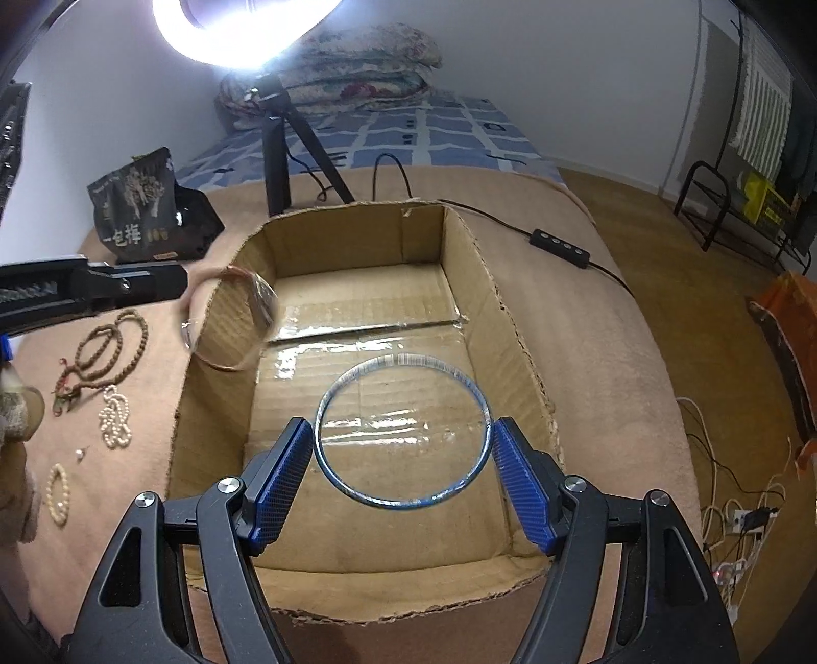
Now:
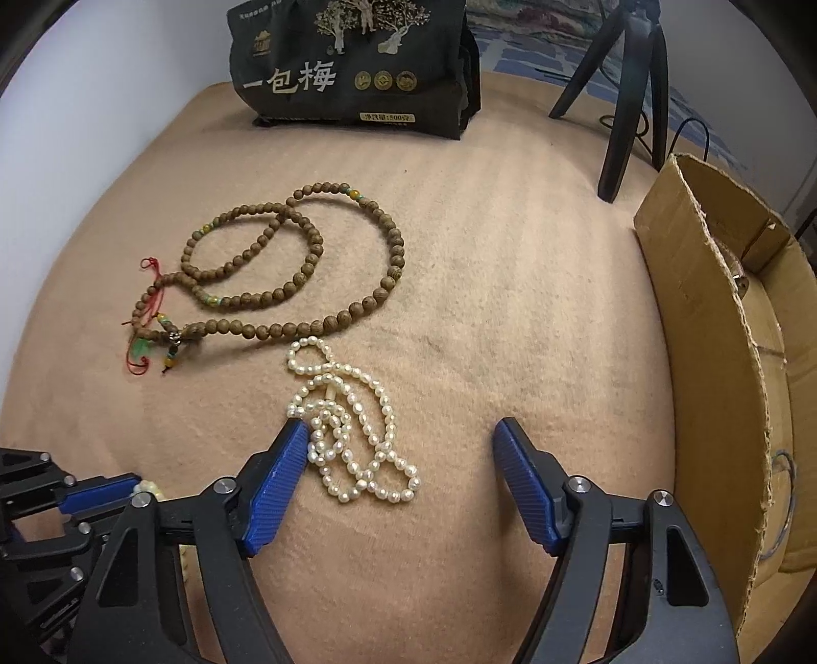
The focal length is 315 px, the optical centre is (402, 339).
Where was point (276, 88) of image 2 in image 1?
[117, 243]
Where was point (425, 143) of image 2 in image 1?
hidden
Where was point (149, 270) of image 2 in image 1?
[63, 364]
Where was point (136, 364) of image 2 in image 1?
[57, 412]
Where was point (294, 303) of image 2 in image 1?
[111, 372]
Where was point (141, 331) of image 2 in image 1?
[59, 395]
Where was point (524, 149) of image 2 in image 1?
[232, 253]
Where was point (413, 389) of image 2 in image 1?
[136, 400]
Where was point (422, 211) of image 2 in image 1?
[161, 316]
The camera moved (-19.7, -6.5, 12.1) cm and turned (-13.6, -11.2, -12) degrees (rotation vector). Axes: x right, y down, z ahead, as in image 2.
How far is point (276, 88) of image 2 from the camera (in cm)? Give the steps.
In image 1: (117, 243)
Lens distortion: too large to triangulate
Estimated depth ≈ 20.5 cm
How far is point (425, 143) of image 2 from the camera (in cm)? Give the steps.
In image 1: hidden, so can't triangulate
Estimated depth ≈ 20.2 cm
